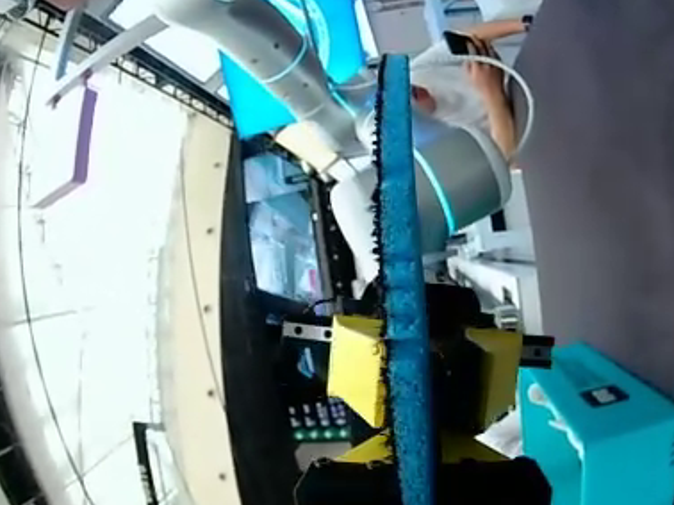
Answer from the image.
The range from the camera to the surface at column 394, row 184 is 0.07 metres.
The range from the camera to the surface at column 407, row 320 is 0.07 metres.
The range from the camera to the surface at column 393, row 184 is 0.07 metres.
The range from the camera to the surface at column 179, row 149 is 5.51 metres.
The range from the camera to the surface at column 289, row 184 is 6.98 metres.
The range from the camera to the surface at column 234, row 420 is 5.39 metres.
